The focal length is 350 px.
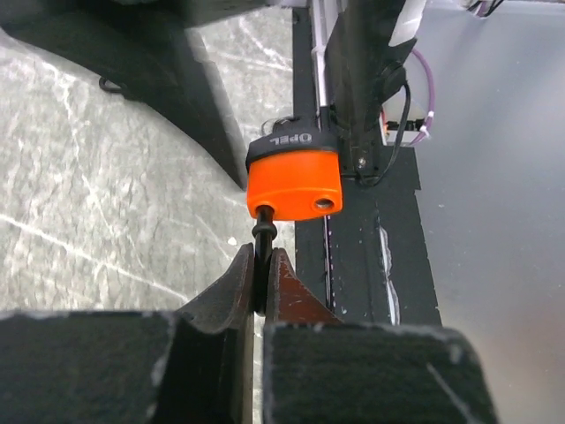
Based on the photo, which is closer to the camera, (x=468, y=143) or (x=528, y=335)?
(x=528, y=335)

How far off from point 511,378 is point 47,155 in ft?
1.94

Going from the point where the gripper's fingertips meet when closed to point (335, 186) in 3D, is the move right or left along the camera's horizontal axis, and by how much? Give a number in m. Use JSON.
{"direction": "right", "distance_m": 0.028}

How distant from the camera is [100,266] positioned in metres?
0.38

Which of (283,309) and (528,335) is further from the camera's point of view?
(528,335)

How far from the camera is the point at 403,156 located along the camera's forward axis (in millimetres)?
459

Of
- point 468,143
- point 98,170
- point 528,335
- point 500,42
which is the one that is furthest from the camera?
point 500,42

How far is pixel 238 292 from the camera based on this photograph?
92 millimetres

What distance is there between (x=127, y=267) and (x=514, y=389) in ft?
1.39

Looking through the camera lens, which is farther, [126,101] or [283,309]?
[126,101]

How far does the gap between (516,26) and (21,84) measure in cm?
79.5

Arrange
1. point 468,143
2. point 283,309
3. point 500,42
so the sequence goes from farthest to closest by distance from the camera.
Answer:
point 500,42, point 468,143, point 283,309

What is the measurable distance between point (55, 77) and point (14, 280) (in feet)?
0.98

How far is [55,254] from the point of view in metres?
0.38

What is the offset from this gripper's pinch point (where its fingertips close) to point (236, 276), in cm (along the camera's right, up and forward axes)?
(-0.8, -0.1, -4.4)

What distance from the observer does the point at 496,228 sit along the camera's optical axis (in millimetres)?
421

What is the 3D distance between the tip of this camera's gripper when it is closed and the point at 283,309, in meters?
0.07

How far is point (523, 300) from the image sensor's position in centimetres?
38.4

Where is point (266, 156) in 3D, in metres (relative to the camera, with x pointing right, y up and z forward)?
(-0.007, 0.027, 0.160)

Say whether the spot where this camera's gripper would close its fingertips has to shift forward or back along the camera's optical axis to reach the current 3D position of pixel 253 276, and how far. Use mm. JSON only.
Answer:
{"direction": "back", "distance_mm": 44}

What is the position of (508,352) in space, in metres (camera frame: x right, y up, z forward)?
(0.239, -0.146, 0.359)

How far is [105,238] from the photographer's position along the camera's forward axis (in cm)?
39.4

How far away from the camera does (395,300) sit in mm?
375

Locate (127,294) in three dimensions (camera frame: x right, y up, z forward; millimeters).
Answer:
(-165, -86, 368)

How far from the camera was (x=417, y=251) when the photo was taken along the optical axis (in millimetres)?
401

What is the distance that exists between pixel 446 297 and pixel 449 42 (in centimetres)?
42.8

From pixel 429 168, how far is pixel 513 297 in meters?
0.18
